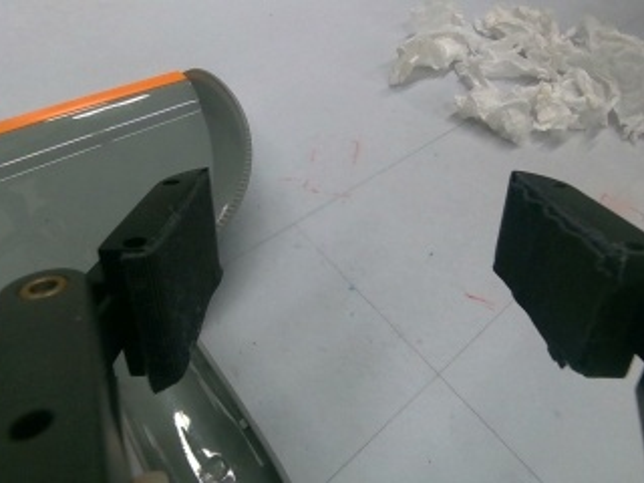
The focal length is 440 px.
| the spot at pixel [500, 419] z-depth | 165 mm |
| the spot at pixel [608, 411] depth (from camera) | 170 mm |
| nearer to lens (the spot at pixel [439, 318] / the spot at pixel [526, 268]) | the spot at pixel [526, 268] |
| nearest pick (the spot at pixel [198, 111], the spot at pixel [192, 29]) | the spot at pixel [198, 111] |
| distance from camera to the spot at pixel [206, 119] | 237 mm |
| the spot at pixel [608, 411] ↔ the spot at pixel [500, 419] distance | 47 mm |
